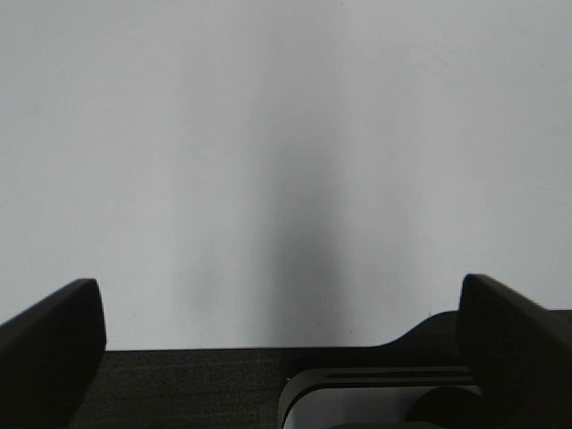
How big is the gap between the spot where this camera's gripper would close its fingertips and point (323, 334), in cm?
20.9

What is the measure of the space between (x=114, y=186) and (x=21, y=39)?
0.133 m

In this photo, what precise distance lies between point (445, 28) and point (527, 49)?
69mm

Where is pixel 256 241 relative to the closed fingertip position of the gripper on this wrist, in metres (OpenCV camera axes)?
(-0.021, 0.003, 0.203)

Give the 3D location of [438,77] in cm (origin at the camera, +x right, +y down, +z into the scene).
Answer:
(12.2, -9.3, 35.1)

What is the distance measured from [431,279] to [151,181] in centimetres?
21.9

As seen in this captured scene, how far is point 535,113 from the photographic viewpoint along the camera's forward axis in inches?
13.85

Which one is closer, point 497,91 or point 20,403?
point 20,403

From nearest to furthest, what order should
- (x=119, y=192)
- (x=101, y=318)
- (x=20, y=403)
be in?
(x=20, y=403), (x=101, y=318), (x=119, y=192)

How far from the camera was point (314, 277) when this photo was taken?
0.322m

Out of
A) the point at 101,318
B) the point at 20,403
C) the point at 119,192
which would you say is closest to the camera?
the point at 20,403

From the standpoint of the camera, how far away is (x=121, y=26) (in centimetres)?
34.0

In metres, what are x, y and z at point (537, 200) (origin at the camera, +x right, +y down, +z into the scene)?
(0.194, 0.004, 0.342)

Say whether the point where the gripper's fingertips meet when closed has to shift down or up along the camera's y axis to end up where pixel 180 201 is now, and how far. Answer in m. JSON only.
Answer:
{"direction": "up", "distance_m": 0.027}

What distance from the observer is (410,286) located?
326 mm

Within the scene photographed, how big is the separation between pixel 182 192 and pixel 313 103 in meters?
0.121

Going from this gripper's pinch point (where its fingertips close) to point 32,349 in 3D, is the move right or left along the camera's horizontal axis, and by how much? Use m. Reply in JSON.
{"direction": "left", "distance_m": 0.050}

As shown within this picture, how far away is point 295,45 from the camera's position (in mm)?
347

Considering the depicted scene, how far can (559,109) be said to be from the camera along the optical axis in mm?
354

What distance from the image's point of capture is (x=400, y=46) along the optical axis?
1.155 feet

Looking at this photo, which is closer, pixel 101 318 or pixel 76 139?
pixel 101 318

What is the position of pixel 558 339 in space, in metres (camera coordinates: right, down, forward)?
(0.052, 0.028, 0.085)

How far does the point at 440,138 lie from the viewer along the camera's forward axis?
1.128 feet

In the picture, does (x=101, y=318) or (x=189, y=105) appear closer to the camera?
(x=101, y=318)

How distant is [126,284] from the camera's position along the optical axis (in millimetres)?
313

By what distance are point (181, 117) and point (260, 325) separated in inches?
6.47

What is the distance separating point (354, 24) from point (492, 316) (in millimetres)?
297
